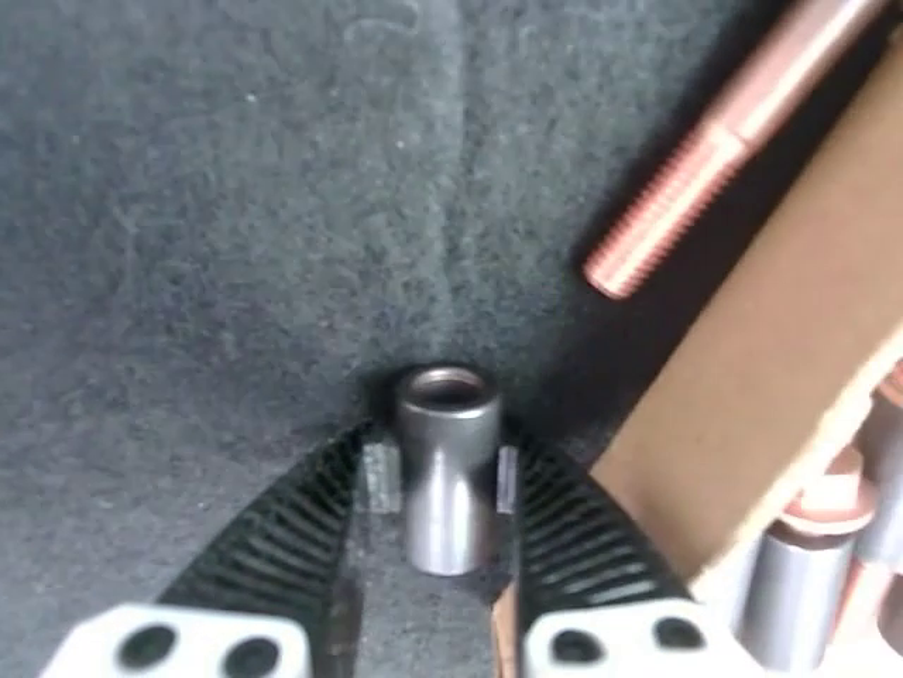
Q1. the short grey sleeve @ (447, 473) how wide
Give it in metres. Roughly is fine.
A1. roughly 0.02 m

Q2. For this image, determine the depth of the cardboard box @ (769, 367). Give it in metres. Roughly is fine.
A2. roughly 0.12 m

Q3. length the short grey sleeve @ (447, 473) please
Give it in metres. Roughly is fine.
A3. roughly 0.04 m

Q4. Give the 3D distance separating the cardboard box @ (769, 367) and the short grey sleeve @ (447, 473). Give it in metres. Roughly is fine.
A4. roughly 0.06 m

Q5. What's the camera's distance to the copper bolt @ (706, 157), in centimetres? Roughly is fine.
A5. roughly 12 cm

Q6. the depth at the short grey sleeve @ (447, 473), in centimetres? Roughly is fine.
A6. roughly 12 cm

